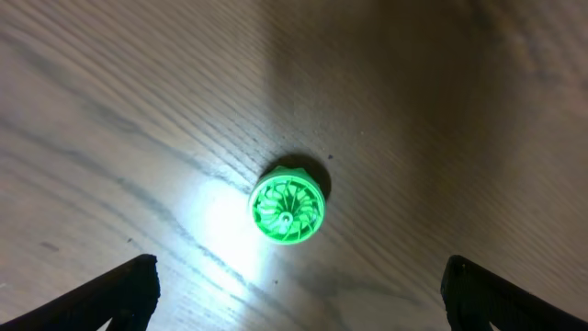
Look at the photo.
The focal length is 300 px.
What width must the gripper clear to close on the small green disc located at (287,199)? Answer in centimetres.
About 5 centimetres.
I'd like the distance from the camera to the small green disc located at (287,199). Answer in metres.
About 0.20 metres.
